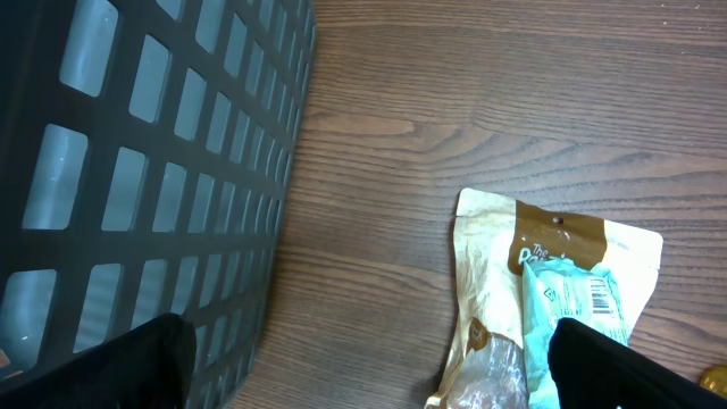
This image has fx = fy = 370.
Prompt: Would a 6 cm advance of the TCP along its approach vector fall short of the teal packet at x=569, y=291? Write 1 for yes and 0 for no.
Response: 1

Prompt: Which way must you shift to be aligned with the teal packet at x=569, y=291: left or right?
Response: Right.

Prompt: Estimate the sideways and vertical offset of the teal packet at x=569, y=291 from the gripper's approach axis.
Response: 13.8 cm to the right / 8.8 cm down.

